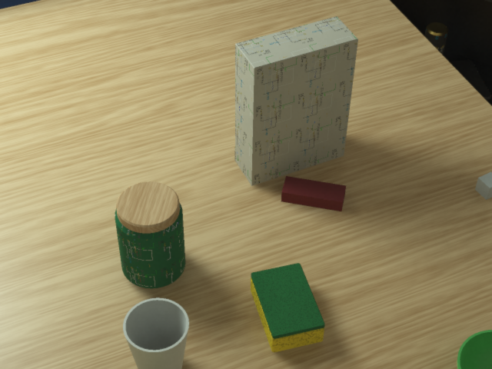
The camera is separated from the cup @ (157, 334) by 43.2 inches.
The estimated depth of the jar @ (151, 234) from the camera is 43.5 inches.
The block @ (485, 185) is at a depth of 51.0 inches.
